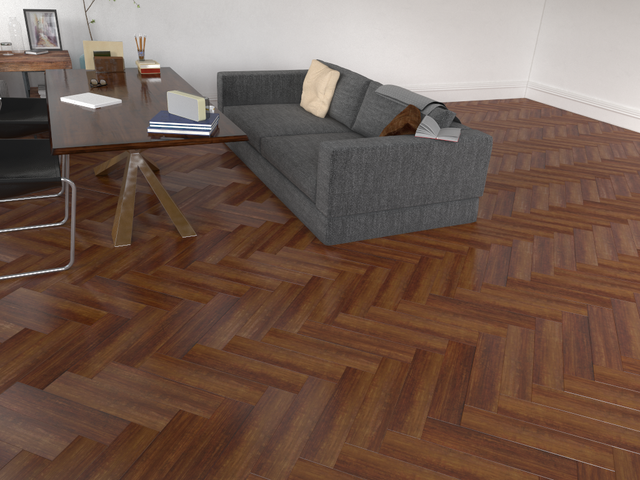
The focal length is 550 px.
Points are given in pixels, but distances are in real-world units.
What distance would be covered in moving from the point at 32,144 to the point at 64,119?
14.0 inches

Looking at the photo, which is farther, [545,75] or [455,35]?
[545,75]

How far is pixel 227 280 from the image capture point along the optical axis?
3.16 m

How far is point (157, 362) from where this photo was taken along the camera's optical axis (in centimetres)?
249

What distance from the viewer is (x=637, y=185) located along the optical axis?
4984mm

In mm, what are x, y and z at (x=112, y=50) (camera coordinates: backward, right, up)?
(-4561, -1705, 1661)

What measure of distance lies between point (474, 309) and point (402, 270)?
20.7 inches

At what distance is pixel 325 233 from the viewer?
11.8 ft

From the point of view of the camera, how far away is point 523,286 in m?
3.27

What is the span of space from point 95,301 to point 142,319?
320 mm

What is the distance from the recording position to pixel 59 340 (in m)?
2.60

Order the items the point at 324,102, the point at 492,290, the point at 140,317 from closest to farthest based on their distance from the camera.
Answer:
the point at 140,317 < the point at 492,290 < the point at 324,102

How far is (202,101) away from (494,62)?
5.99 meters

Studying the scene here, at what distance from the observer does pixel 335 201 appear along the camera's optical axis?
3.49 meters

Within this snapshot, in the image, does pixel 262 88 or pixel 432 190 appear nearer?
pixel 432 190

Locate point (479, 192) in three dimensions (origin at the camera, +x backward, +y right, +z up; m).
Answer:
(-3.97, 1.14, 0.43)

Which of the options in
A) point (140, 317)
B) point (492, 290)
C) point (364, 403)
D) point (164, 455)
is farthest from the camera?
point (492, 290)

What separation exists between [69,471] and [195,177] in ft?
9.85

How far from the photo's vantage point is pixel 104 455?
2.02 metres

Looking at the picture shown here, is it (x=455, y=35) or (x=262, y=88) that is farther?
(x=455, y=35)

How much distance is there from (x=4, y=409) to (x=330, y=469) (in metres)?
1.31

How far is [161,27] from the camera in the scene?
5.87 meters

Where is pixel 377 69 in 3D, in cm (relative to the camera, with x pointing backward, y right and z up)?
(-713, 74, 235)
